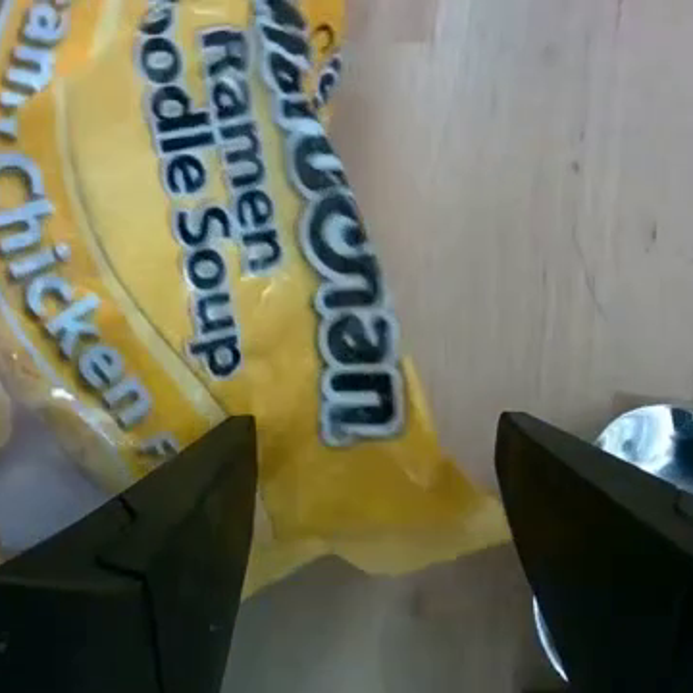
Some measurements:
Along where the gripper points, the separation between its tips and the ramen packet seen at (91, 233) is 0.8 centimetres.
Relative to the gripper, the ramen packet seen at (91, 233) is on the left.
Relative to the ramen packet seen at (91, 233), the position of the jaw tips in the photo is lower.
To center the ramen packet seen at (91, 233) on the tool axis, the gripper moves 5.0 centimetres to the left and 3.6 centimetres up.
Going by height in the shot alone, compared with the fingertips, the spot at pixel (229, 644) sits lower.
